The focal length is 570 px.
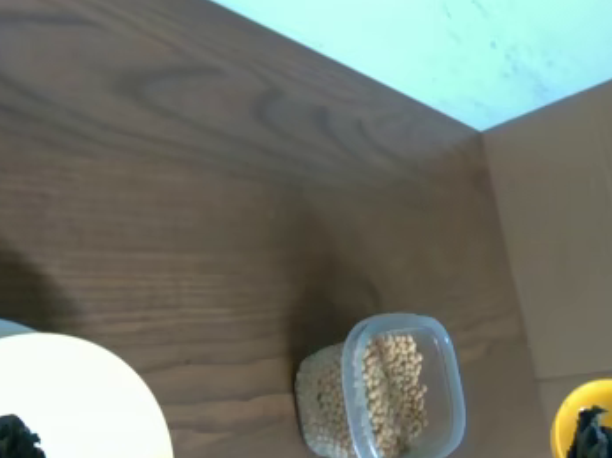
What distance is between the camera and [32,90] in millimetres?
340

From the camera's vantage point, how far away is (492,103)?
33.23 inches

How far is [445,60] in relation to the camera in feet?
2.271

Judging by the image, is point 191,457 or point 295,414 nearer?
point 191,457

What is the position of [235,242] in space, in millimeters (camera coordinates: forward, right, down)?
(440, -54, 10)

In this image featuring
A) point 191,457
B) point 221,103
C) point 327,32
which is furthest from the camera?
point 327,32

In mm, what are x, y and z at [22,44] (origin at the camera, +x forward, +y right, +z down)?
(343, -168, -109)

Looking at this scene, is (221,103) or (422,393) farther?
(422,393)

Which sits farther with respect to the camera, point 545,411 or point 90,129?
point 545,411

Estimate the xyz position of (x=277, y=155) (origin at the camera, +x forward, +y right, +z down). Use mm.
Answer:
(512, -25, -64)

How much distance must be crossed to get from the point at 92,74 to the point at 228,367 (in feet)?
0.710

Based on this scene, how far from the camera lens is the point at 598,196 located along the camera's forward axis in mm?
823

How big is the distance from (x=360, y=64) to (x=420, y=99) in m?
0.159

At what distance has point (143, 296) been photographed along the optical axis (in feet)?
1.186

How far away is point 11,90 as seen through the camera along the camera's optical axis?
330 mm

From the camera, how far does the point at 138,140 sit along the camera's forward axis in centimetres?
39.3

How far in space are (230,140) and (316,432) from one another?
0.784 feet

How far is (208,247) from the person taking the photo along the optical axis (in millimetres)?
417

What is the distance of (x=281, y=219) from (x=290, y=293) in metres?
0.064

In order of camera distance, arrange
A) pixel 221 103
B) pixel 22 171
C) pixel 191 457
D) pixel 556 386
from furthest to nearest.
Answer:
pixel 556 386, pixel 221 103, pixel 191 457, pixel 22 171

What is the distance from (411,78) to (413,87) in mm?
31

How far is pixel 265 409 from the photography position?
16.43 inches

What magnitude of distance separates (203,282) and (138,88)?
0.143 metres
